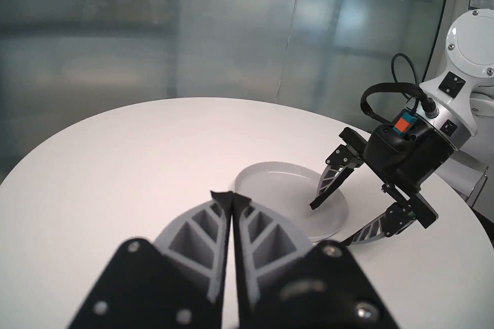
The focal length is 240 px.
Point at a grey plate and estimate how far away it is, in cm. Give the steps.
Location: (283, 186)
Edge pixels: (250, 165), (342, 225)
Size in the image = sqrt((342 - 250)^2 + (225 - 165)^2) = 110 px
Physical size ≈ 18.4 cm
Distance = focal length * physical size / size in the image = 240 * 18.4 / 110 = 40.1 cm
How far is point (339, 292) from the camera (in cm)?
5.8
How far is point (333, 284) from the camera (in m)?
0.061
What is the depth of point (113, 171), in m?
0.412
